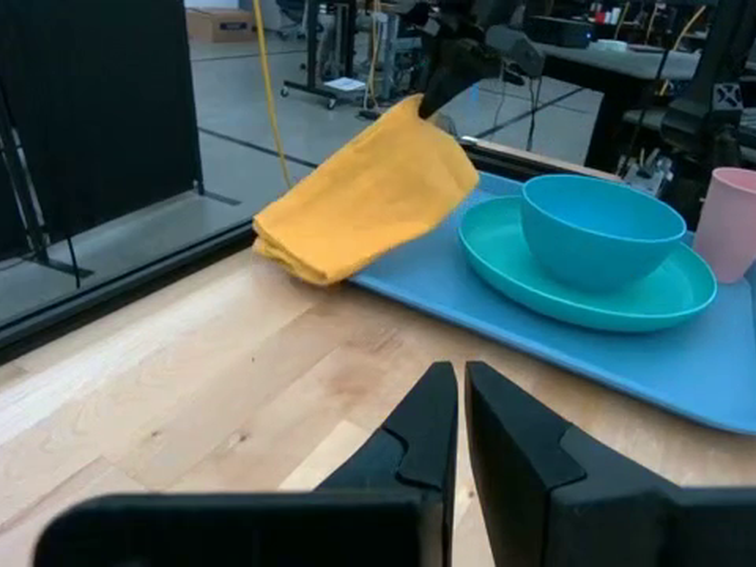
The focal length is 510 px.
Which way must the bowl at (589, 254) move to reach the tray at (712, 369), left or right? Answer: right
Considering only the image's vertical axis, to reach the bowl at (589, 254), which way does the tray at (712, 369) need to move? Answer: up
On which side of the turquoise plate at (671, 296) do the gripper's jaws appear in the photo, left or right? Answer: left
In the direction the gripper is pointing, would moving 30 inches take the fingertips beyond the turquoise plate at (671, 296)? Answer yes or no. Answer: yes
